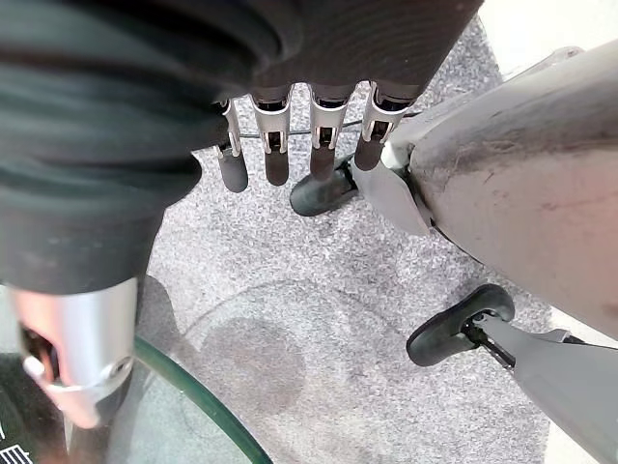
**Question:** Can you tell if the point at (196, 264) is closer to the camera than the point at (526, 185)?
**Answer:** No

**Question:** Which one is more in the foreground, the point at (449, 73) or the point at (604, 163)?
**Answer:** The point at (604, 163)

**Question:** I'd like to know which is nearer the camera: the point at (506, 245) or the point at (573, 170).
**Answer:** The point at (573, 170)

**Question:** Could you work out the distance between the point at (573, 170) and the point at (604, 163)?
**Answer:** About 0.010 metres

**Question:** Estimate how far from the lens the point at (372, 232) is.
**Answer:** About 0.545 metres

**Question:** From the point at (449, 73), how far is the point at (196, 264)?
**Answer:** About 0.542 metres

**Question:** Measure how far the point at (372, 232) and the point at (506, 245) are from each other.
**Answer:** About 0.450 metres

